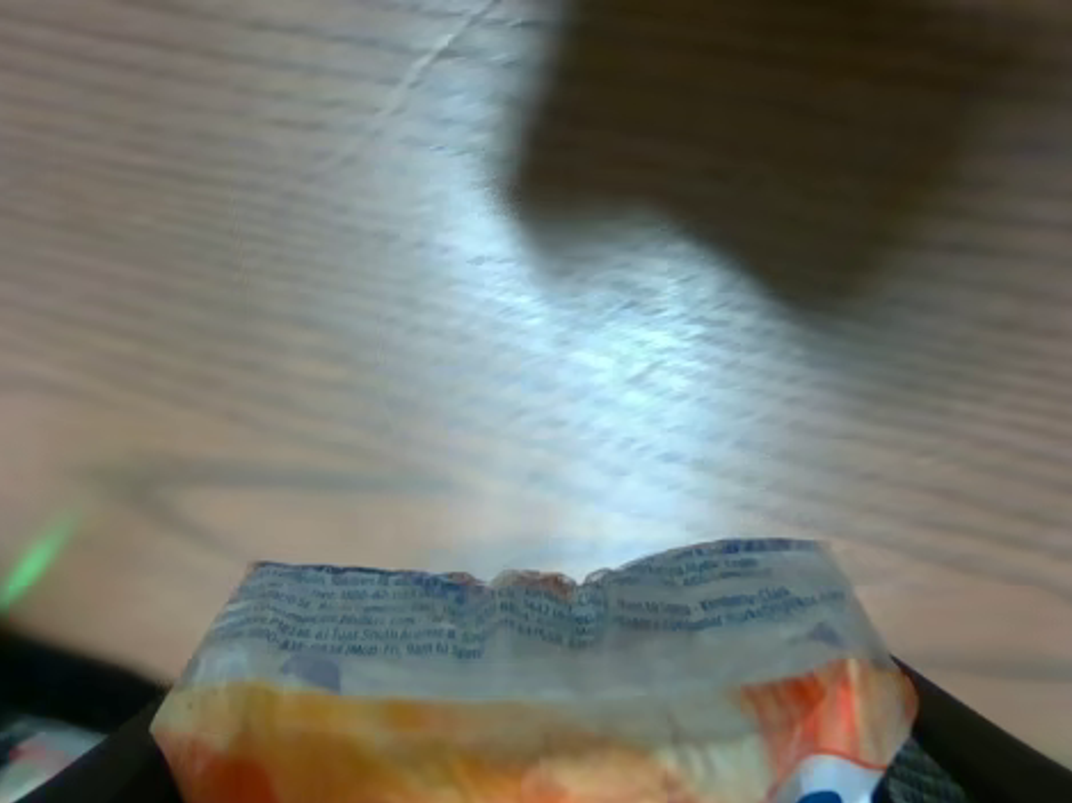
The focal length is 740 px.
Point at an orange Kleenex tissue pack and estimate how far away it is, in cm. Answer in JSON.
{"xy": [675, 689], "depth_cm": 6.3}
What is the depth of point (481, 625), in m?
0.07
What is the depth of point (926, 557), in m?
0.15
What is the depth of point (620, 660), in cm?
6.7
